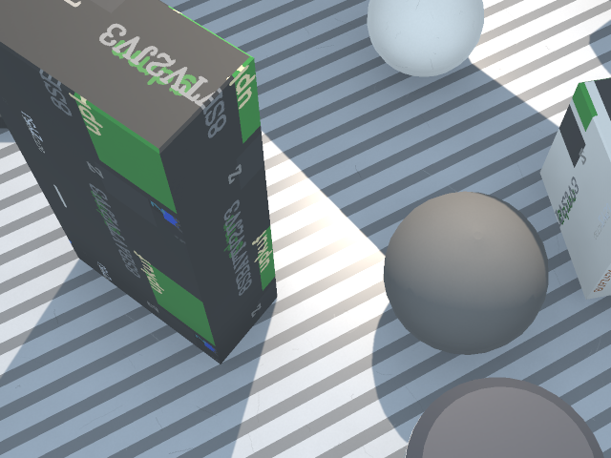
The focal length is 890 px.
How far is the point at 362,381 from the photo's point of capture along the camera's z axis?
378 mm

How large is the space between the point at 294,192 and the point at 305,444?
0.394 ft

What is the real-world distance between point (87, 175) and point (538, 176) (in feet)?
0.742

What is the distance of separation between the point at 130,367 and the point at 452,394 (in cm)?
18.4

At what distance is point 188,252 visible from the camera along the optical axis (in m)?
0.284

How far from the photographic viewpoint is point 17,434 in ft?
1.210

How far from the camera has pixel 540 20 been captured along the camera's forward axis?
468mm

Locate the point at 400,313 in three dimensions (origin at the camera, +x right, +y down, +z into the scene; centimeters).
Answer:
(3.8, 3.4, 35.5)

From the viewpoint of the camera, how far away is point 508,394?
0.237m

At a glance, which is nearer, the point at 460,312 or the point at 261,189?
the point at 261,189

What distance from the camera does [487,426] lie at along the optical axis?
23.3 centimetres

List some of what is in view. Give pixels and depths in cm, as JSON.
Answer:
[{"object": "box", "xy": [146, 156], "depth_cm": 24.0}]

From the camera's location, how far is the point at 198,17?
472 mm

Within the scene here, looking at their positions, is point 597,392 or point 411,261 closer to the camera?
point 411,261

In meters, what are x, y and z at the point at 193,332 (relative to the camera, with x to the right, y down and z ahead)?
(-0.047, 0.043, 0.368)

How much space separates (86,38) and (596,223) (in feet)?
0.733

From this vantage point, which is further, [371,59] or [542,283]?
[371,59]

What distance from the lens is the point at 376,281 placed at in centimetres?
39.9
